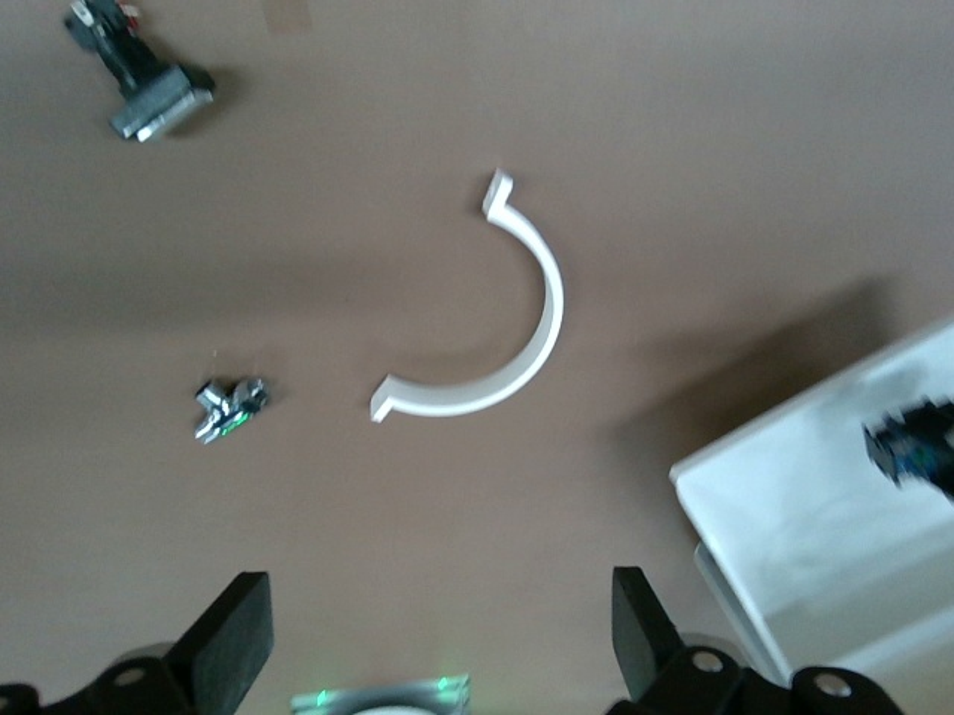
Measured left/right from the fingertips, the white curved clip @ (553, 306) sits 0.060 metres right.
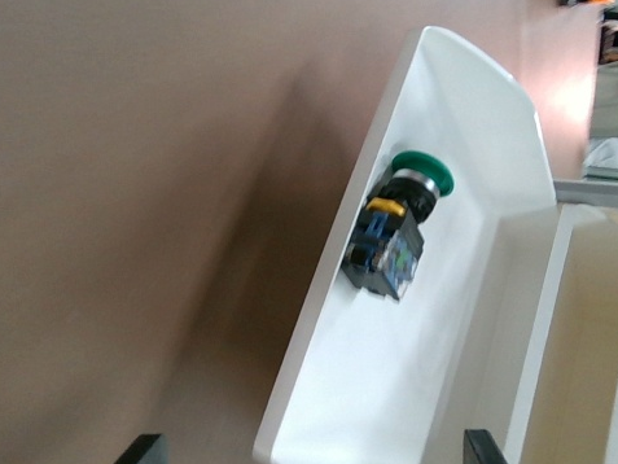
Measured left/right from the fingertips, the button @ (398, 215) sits 0.037 metres right.
